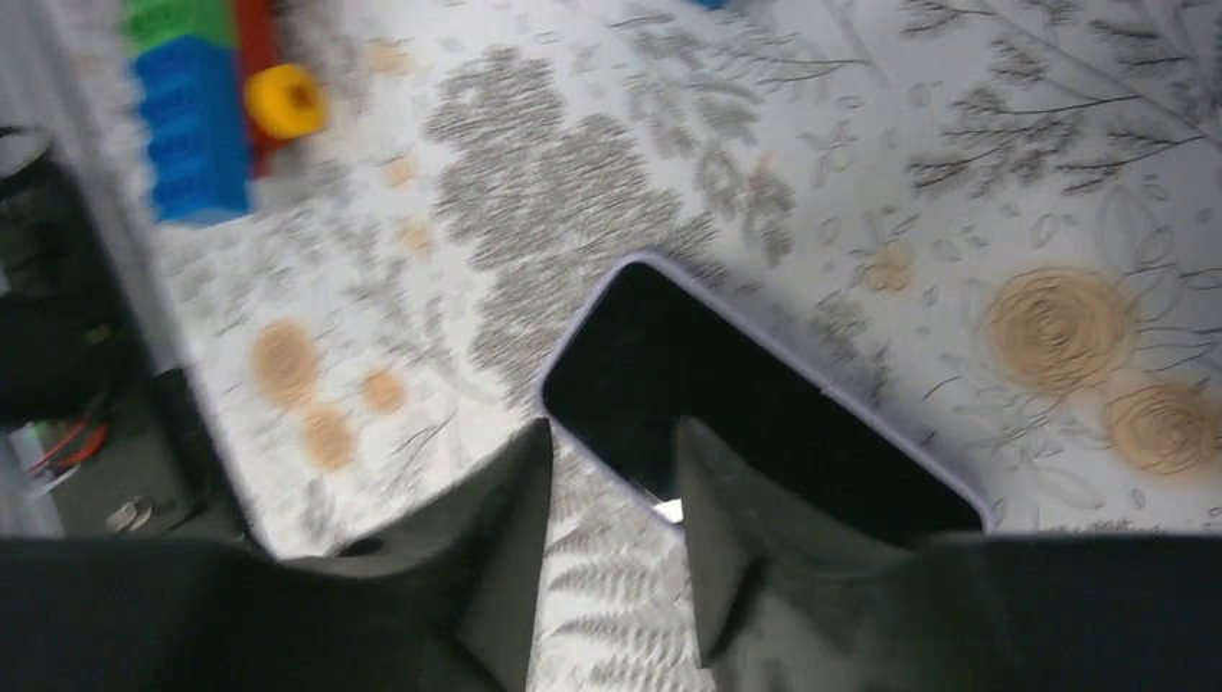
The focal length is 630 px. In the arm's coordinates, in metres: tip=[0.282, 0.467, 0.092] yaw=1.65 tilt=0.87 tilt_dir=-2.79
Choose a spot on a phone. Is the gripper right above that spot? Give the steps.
Phone: at (659, 359)
Spot straight below the gripper: (680, 396)
Error right in the image ≈ -0.007 m
Error up in the image ≈ 0.014 m
Image right, in the arm's axes = (cos(yaw), sin(yaw)) = (cos(1.65), sin(1.65)) = (-0.079, 0.997)
Image up, in the arm's axes = (-sin(yaw), cos(yaw)) = (-0.997, -0.079)
Move = error right * image right + error up * image up = -0.007 * (-0.079, 0.997) + 0.014 * (-0.997, -0.079) = (-0.013, -0.008) m
Goal = tip + move = (0.282, 0.467) + (-0.013, -0.008) = (0.269, 0.459) m
Length of the move = sqrt((-0.013)^2 + (-0.008)^2) = 0.015 m
Lined up (within 0.02 m)? 0.015 < 0.02, so yes
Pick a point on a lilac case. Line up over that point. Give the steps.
Lilac case: at (643, 258)
Spot straight below the gripper: (680, 396)
Error right in the image ≈ -0.012 m
Error up in the image ≈ 0.048 m
Image right, in the arm's axes = (cos(yaw), sin(yaw)) = (cos(1.65), sin(1.65)) = (-0.079, 0.997)
Image up, in the arm's axes = (-sin(yaw), cos(yaw)) = (-0.997, -0.079)
Move = error right * image right + error up * image up = -0.012 * (-0.079, 0.997) + 0.048 * (-0.997, -0.079) = (-0.047, -0.016) m
Goal = tip + move = (0.282, 0.467) + (-0.047, -0.016) = (0.235, 0.451) m
Length of the move = sqrt((-0.047)^2 + (-0.016)^2) = 0.050 m
Lined up to begin with (within 0.02 m)? 0.050 >= 0.02, so no
